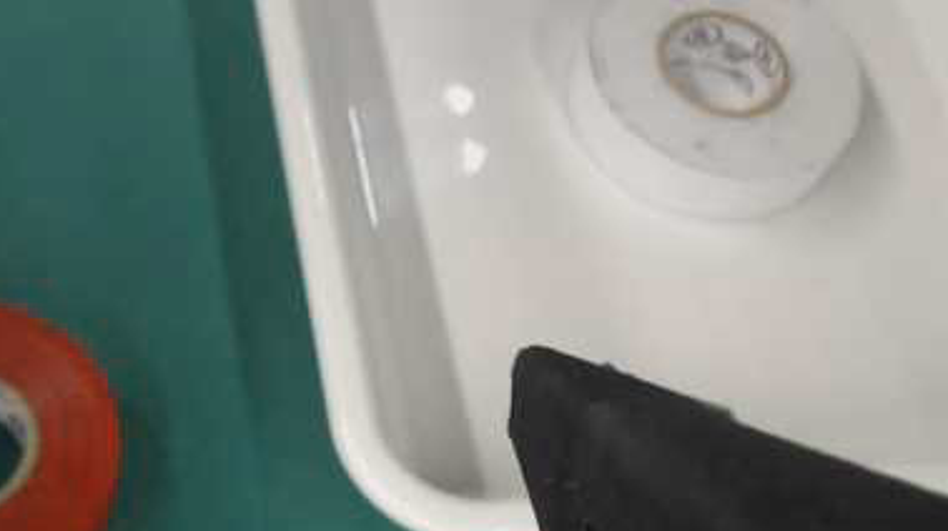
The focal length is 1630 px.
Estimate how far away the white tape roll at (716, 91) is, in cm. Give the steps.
Physical span ~ 7.4 cm
Edge pixels: (585, 41), (846, 145)
Span in the image = sqrt((846 - 585)**2 + (145 - 41)**2) = 281 px
Depth = focal length * physical span / span in the image = 1630 * 7.4 / 281 = 42.9 cm
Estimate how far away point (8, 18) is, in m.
0.46
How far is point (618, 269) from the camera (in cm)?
43.0
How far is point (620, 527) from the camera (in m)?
0.12
